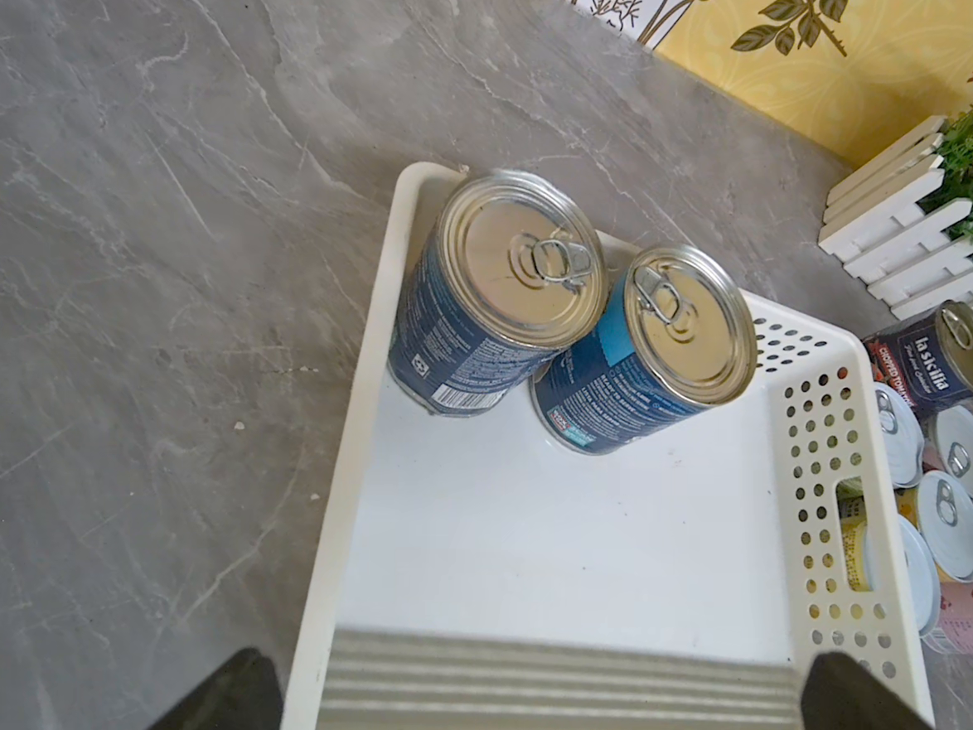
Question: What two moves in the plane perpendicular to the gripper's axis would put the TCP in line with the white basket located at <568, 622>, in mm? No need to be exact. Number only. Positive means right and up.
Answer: [22, -181]

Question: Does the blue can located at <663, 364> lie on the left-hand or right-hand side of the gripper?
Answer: right

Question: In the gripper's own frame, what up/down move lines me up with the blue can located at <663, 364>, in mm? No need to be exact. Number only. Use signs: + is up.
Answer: -33

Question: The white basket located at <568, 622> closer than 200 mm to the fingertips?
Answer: nope

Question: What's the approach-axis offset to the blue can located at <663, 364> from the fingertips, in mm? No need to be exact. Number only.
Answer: 181

